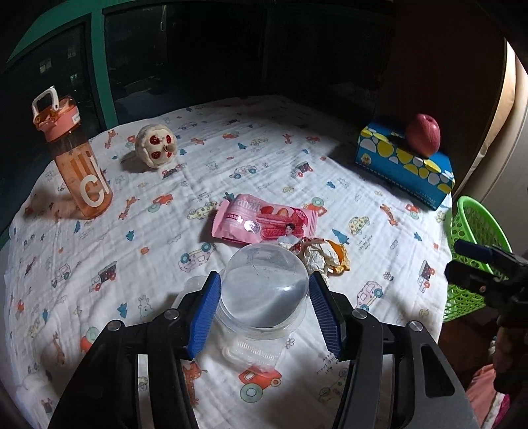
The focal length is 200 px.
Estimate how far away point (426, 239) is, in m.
0.264
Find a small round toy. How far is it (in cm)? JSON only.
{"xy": [154, 140], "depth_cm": 30.8}
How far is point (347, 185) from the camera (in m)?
0.346
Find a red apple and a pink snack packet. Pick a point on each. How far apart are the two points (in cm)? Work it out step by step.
Red apple: at (422, 131), depth ≈ 25.8 cm
Pink snack packet: at (244, 219), depth ≈ 26.0 cm
Offset across the image ≈ 35.6 cm
Depth offset = 26.0 - 25.8 = 0.2 cm
Total distance = sqrt(offset across the image^2 + depth offset^2) = sqrt(35.6^2 + 0.2^2) = 35.6 cm
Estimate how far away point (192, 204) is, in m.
0.292
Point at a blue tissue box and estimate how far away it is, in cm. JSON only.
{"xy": [428, 179], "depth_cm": 28.8}
